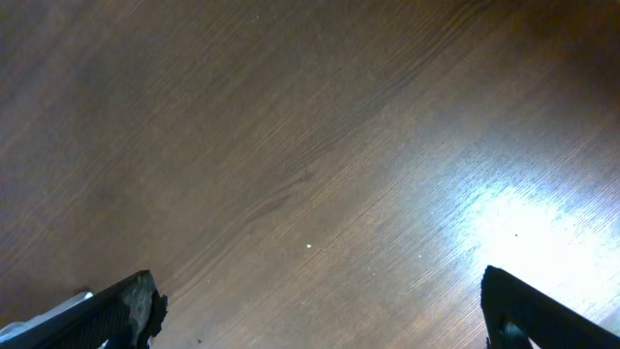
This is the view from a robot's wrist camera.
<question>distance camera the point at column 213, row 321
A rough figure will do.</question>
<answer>39 centimeters.</answer>
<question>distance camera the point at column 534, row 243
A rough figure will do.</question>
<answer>37 centimeters.</answer>
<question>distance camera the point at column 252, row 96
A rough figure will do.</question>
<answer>36 centimeters.</answer>
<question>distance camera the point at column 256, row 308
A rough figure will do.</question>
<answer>39 centimeters.</answer>
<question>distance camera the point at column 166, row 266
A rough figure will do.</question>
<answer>38 centimeters.</answer>
